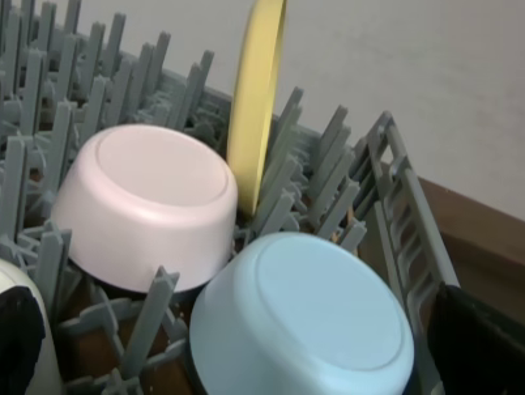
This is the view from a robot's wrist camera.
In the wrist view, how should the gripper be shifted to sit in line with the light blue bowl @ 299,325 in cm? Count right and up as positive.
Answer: 3.3, -7.9
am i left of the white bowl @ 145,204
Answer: no
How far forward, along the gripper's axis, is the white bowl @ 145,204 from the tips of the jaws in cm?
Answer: 11.9
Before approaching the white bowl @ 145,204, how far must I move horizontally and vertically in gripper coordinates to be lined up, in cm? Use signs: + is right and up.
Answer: -4.3, -4.7
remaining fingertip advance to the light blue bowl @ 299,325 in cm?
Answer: 6.8
